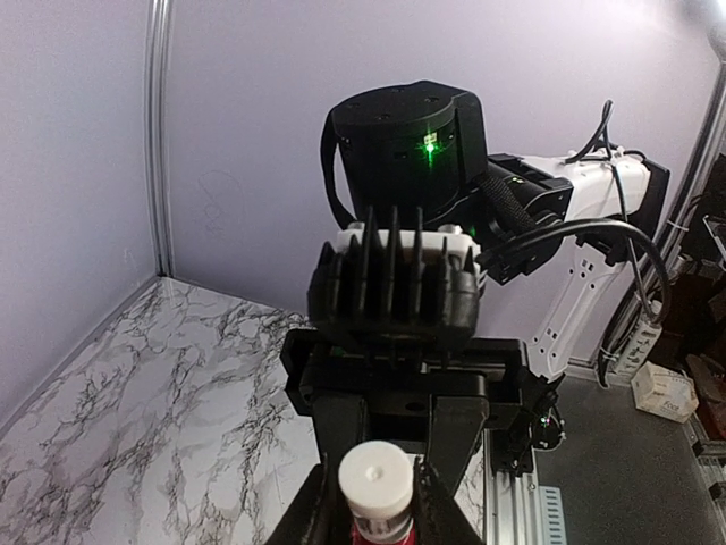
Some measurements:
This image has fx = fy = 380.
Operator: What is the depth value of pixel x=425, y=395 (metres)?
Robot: The camera is separated from pixel x=425, y=395 by 0.135 m.
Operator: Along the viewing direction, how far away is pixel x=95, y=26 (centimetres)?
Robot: Relative to the camera, pixel x=95, y=26 sits at a depth of 41.9 cm.
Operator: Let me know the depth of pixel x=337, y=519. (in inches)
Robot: From where the picture was taken, pixel x=337, y=519 is about 3.1 in away.
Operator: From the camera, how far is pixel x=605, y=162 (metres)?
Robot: From the lens, pixel x=605, y=162 is about 0.278 m away.
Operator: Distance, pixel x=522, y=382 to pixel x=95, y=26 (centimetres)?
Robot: Between pixel x=522, y=382 and pixel x=95, y=26, the distance is 73.7 cm.
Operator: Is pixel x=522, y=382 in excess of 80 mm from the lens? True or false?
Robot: true
